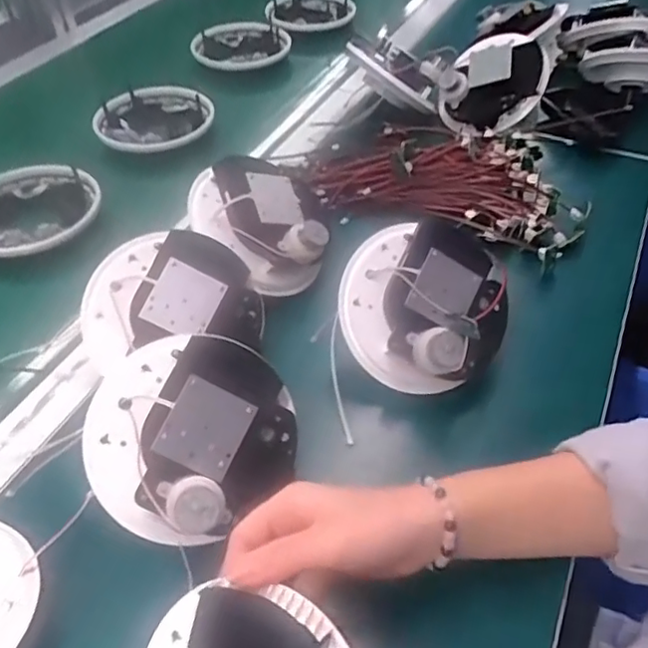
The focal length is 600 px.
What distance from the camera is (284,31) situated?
0.826 m

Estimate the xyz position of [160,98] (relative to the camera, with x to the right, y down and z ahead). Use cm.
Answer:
(-19.7, -27.3, 72.9)

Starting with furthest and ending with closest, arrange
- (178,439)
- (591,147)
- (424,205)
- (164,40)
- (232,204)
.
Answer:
(164,40)
(591,147)
(424,205)
(232,204)
(178,439)

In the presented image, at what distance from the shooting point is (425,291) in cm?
41.7

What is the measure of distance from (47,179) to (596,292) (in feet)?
1.778

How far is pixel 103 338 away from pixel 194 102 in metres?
0.390

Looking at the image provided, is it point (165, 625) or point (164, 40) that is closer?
point (165, 625)

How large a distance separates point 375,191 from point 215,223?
0.180 metres

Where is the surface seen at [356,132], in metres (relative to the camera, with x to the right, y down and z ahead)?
(0.037, -0.213, 0.669)

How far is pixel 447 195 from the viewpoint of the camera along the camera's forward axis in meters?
0.569

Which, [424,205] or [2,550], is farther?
[424,205]

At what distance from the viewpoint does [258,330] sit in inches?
17.52

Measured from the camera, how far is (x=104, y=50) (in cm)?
108.3

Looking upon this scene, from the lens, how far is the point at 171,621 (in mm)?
301

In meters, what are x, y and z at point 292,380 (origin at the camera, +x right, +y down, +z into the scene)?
(-0.026, 0.046, 0.492)

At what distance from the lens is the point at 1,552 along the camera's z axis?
0.347m

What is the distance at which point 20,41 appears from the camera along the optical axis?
931mm

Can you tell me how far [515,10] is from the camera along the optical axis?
741 millimetres

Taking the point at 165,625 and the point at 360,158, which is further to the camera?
the point at 360,158

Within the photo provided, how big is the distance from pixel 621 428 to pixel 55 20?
3.070 feet

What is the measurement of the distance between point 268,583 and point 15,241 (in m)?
0.426

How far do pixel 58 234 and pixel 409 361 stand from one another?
356 millimetres

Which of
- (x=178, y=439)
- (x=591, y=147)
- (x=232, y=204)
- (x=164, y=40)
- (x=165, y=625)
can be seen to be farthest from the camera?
(x=164, y=40)
